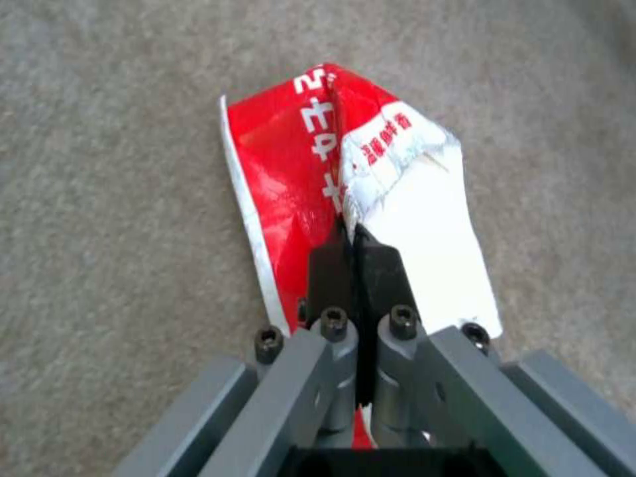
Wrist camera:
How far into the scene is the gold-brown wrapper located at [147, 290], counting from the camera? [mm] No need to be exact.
not visible
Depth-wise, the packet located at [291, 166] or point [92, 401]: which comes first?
point [92, 401]
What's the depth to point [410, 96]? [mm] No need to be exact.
204
